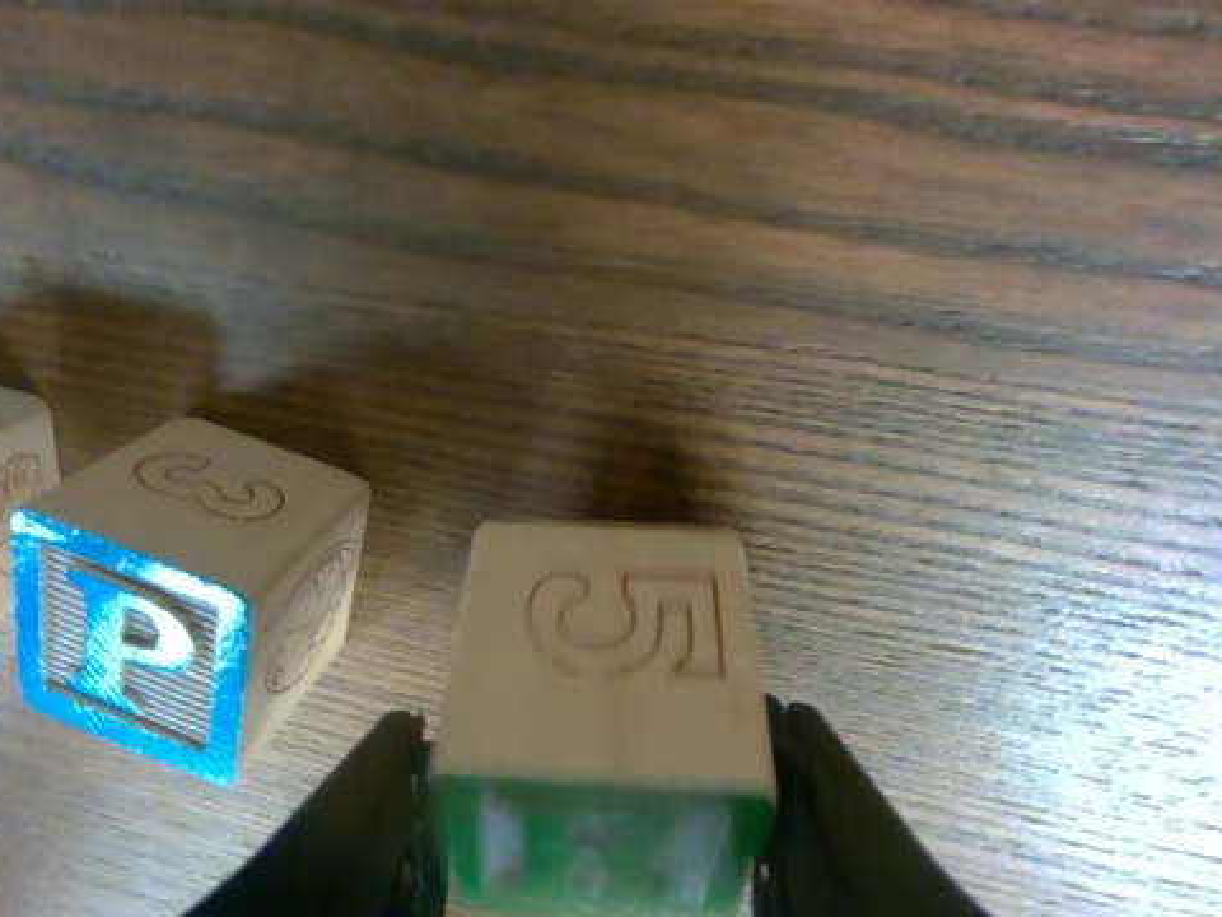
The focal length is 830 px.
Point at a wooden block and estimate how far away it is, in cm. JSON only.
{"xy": [187, 548], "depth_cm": 9.1}
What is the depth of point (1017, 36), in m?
0.078
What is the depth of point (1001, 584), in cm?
9.9
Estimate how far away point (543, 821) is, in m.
0.074
